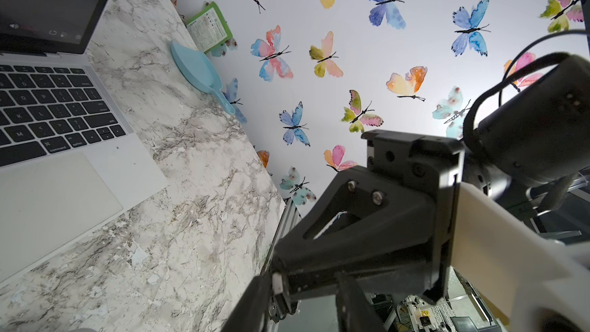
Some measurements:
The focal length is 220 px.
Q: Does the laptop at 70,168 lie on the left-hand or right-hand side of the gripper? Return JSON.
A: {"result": "left"}
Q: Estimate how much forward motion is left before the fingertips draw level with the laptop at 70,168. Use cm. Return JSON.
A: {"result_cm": 17.0}
